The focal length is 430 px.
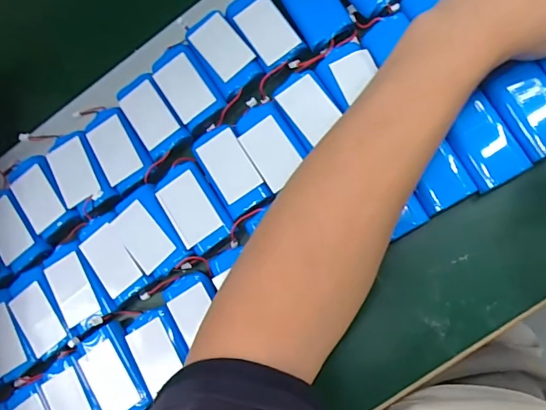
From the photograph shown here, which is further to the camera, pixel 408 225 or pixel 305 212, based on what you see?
pixel 408 225

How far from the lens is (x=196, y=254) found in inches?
12.52

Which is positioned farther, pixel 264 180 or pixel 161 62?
pixel 161 62

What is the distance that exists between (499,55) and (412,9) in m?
0.087

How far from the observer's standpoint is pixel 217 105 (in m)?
0.327

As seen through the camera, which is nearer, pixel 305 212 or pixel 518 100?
pixel 305 212

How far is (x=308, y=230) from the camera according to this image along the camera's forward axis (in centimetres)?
22.9

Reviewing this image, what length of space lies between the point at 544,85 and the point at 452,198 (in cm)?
9.4

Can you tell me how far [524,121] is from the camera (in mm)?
285

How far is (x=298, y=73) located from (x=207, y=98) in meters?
0.071

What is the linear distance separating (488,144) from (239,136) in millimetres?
172

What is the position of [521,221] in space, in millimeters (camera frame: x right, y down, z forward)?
(166, 11, 288)

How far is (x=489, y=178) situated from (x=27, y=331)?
35.6cm

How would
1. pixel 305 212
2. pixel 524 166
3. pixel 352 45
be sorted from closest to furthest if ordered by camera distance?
pixel 305 212
pixel 524 166
pixel 352 45

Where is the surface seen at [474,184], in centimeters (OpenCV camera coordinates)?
(13.5, -1.3, 28.8)

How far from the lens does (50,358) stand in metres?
0.329

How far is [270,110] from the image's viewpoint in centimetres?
31.9

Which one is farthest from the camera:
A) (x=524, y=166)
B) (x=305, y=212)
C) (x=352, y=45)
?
(x=352, y=45)

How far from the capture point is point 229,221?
0.313 meters

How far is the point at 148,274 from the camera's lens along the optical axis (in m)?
0.317

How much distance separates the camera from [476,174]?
28.7 cm

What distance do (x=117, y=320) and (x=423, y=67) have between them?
0.917 feet

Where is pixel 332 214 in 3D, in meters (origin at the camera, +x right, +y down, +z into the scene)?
(0.032, 0.005, 0.232)
